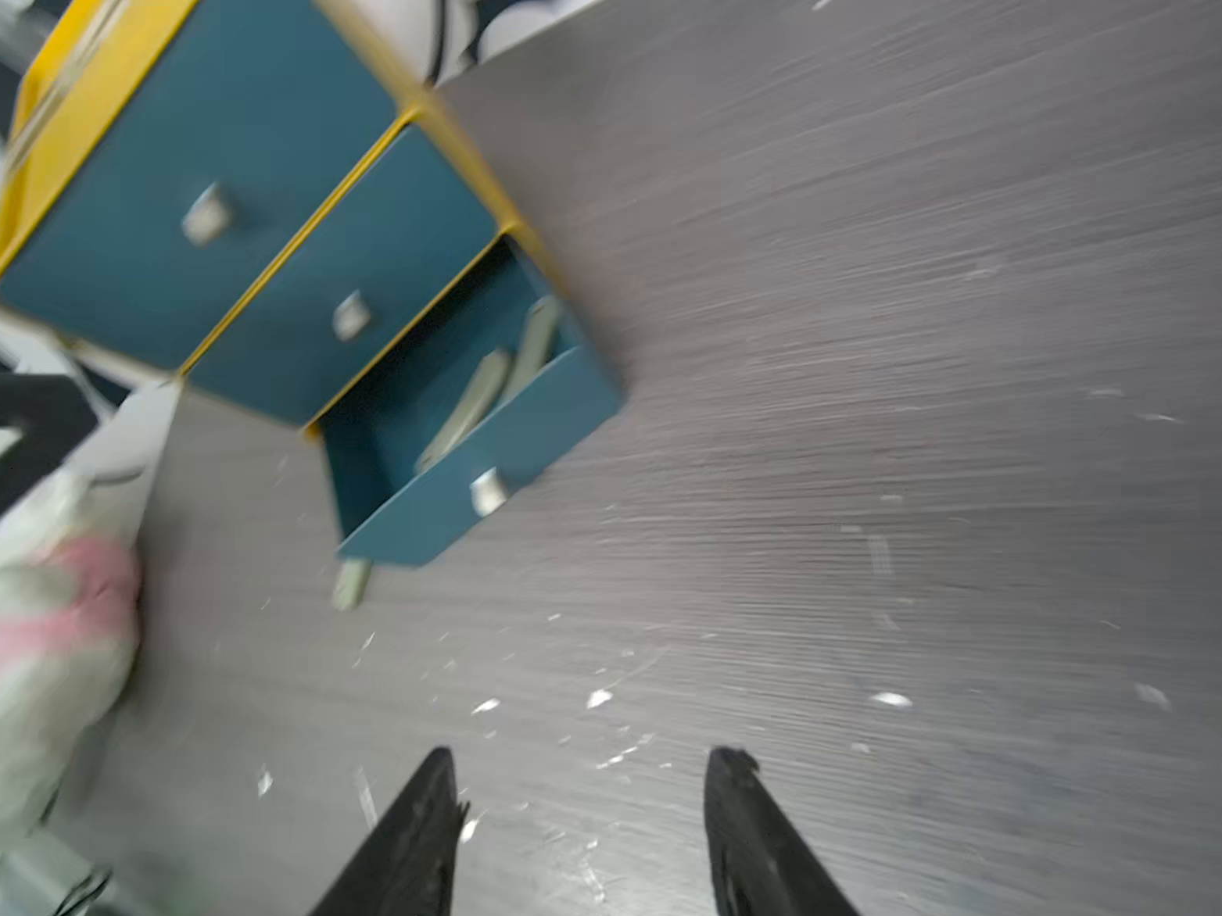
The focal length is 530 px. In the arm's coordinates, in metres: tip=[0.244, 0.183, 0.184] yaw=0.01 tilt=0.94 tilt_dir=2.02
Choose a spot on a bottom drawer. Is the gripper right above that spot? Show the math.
Bottom drawer: pixel (404, 509)
Going straight down, the gripper lands at: (793, 721)
Offset right in the image ≈ -0.194 m
Offset up in the image ≈ 0.103 m
Image right, in the arm's axes = (cos(yaw), sin(yaw)) = (cos(0.01), sin(0.01)) = (1.000, 0.010)
Image up, in the arm's axes = (-sin(yaw), cos(yaw)) = (-0.010, 1.000)
Move = offset right × image right + offset up × image up = -0.194 × (1.000, 0.010) + 0.103 × (-0.010, 1.000) = (-0.195, 0.101) m
Target = tip + move = (0.244, 0.183) + (-0.195, 0.101) = (0.049, 0.284) m
Length of the move = √((-0.195)² + 0.101²) = 0.220 m
Lined up (within 0.02 m)? 0.220 ≥ 0.02, so no
